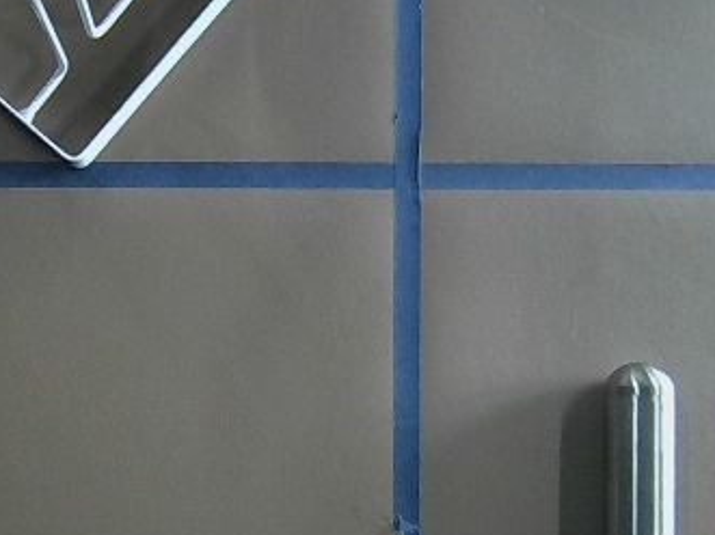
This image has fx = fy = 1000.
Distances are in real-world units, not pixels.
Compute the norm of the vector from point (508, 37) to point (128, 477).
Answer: 21.9 cm
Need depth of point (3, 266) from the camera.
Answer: Point (3, 266) sits about 36.6 cm away.
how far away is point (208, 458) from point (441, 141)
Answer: Around 14.8 cm, point to point.
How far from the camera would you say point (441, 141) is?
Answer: The depth is 39.2 cm.
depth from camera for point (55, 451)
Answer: 36.1 cm from the camera.
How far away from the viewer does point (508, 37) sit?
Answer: Maybe 39.9 cm.
